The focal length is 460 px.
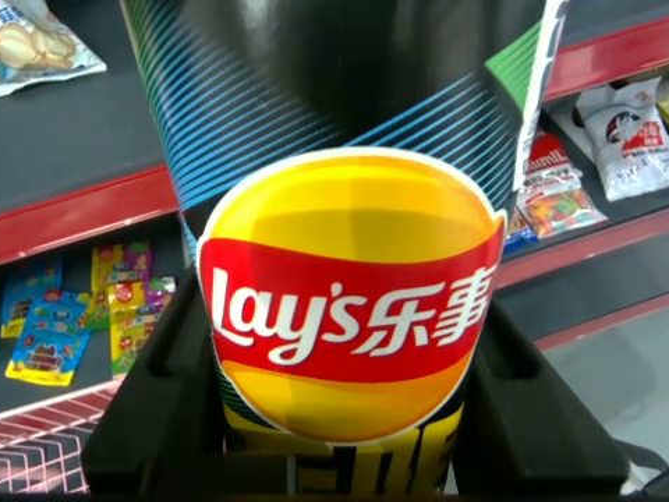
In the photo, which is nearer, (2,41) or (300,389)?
(300,389)

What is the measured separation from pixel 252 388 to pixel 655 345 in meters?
1.403

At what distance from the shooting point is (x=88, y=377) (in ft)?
2.200

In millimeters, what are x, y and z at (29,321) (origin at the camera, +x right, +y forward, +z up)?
(-495, 688, -115)

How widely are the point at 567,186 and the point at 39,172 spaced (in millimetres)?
780

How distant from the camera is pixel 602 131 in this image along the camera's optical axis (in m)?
0.832

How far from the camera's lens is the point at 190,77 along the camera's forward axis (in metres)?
0.046

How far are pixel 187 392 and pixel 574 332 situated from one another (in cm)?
116.6

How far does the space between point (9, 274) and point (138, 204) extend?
59.4 cm

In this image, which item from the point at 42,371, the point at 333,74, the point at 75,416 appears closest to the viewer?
the point at 333,74

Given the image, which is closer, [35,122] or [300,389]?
[300,389]

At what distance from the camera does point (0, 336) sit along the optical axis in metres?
0.705

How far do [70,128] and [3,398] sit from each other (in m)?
0.531

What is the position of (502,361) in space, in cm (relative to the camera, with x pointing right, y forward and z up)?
(2.7, 7.4, -1.8)

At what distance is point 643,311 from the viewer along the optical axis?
112.7cm

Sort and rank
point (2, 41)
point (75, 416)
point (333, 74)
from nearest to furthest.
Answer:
point (333, 74) < point (2, 41) < point (75, 416)

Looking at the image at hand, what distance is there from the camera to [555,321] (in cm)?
106.5

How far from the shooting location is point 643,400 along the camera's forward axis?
3.700 feet

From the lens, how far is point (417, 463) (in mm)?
69

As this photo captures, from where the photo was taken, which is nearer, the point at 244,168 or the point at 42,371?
the point at 244,168

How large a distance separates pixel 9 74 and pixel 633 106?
910 mm

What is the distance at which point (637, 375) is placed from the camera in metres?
1.153

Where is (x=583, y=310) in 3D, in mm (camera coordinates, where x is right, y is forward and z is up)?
(565, 1085, -136)
